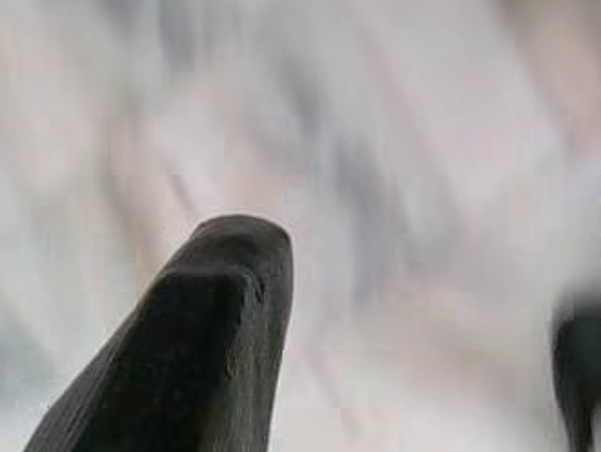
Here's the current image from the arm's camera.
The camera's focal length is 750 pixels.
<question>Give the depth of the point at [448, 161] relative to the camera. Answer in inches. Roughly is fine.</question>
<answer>26</answer>
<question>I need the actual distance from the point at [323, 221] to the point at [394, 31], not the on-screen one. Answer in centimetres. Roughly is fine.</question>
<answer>19</answer>
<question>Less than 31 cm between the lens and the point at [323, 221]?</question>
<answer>no</answer>
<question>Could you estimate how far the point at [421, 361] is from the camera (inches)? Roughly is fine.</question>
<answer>26</answer>
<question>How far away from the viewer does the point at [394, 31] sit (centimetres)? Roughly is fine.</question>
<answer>67</answer>
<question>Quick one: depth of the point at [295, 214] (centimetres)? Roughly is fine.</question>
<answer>69</answer>
